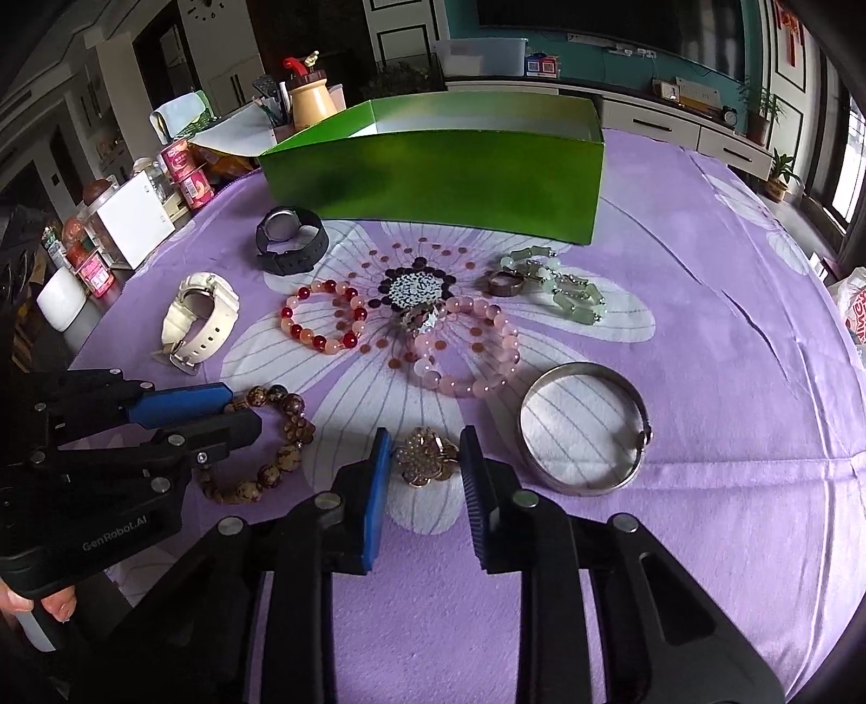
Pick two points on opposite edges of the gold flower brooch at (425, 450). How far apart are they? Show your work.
Physical span ~ 2.1 cm
Endpoints: (419, 427), (433, 480)
Span in the image = sqrt((433 - 419)**2 + (480 - 427)**2) = 55 px
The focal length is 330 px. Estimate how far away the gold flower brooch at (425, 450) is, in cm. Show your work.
Distance = focal length * physical span / span in the image = 330 * 2.1 / 55 = 12.6 cm
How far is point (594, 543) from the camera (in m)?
0.06
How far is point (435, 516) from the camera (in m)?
0.11
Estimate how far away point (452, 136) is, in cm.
17.1
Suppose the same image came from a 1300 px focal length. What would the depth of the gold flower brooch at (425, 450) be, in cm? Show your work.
Distance = focal length * physical span / span in the image = 1300 * 2.1 / 55 = 49.6 cm
